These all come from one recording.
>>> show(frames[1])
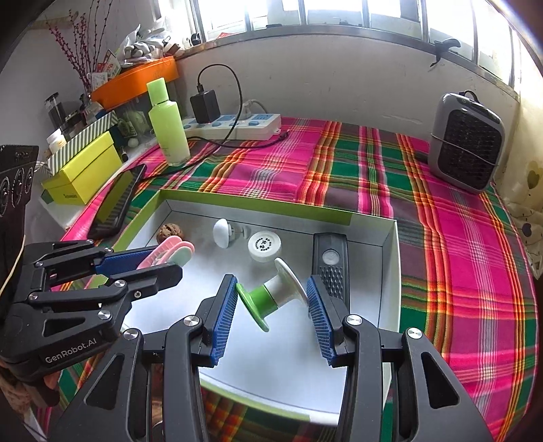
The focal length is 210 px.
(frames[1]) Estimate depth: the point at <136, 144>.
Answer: 45.8 cm
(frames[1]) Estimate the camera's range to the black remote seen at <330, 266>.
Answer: 14.1 cm
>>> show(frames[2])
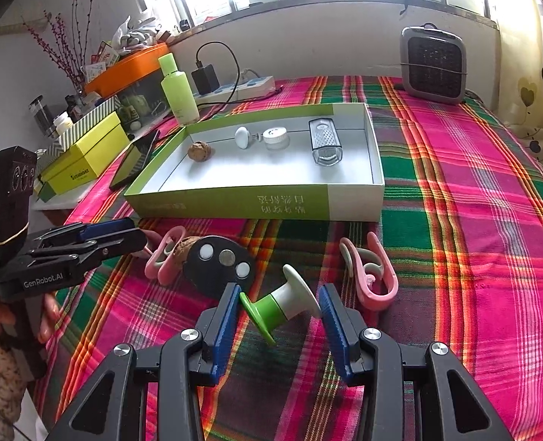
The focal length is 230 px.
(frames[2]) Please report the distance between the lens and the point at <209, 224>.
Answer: 19.9 cm
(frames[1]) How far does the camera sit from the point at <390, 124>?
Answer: 38.8 cm
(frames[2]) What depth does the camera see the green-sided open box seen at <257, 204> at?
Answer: 17.5 cm
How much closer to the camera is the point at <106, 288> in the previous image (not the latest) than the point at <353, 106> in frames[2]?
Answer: 14.0 cm
